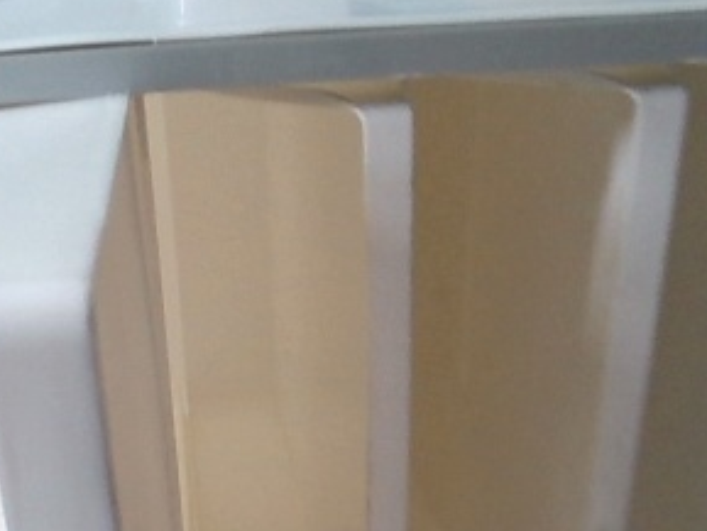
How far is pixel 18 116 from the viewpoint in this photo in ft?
0.557

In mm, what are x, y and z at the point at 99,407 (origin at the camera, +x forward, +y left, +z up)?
(95, 26, -15)

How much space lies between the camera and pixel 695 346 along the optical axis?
1.000 feet

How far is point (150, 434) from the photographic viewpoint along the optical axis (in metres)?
0.139

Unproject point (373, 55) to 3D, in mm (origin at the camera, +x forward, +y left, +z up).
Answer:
(199, -3, 41)

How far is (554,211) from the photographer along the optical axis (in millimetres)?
287

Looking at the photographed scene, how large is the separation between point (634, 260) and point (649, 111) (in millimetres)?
39

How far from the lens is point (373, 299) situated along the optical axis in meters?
0.252

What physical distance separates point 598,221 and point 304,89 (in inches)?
3.62

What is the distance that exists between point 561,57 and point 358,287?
3.07 inches

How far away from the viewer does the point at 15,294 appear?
0.090m

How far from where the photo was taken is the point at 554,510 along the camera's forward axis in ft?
1.018

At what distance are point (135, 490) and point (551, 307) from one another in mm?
202

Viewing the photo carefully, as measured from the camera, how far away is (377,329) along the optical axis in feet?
0.834

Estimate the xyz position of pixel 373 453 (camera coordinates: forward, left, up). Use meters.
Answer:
(0.267, -0.005, -0.053)

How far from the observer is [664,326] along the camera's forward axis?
0.301 metres

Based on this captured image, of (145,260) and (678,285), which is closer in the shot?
(145,260)

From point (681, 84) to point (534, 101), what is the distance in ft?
0.143

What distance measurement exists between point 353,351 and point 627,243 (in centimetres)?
7.6
